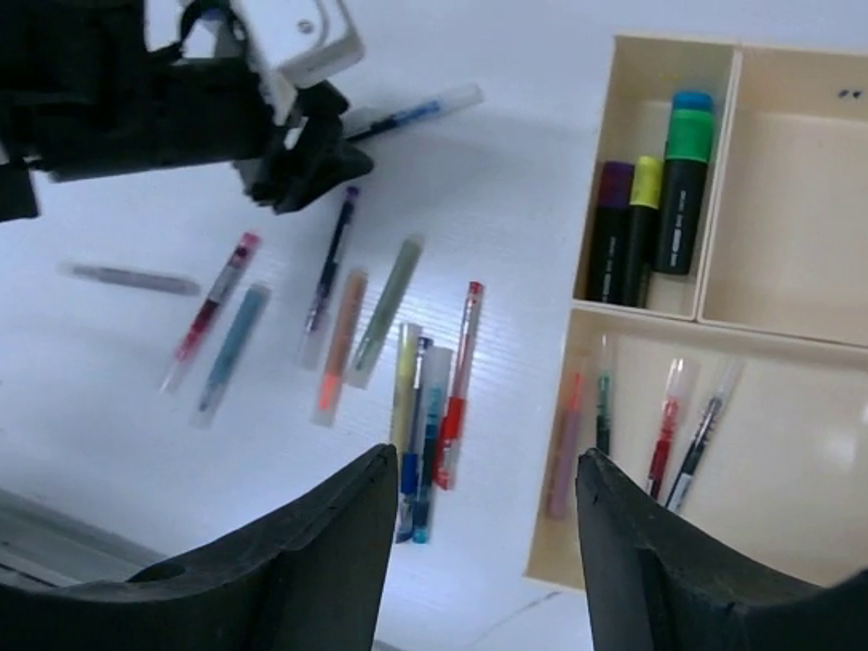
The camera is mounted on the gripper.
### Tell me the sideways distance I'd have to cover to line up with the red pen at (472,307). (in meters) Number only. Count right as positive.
-0.023

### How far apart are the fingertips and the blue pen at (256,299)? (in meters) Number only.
0.386

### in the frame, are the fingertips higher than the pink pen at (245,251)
no

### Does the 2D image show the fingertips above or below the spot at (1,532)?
above

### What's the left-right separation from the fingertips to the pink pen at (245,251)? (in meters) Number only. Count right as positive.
-0.200

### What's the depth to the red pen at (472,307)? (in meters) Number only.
0.451

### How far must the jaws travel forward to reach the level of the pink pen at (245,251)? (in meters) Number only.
0.302

